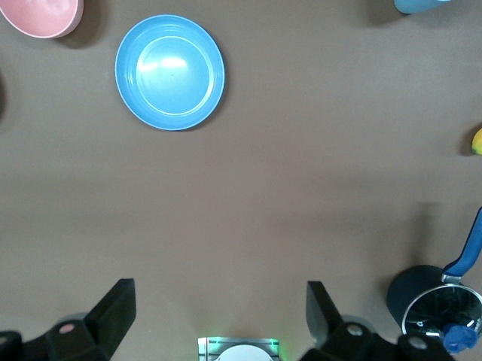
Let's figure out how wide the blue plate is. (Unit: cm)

19.9

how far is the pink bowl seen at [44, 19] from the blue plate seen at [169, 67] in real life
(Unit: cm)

23.5

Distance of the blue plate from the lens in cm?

54.0

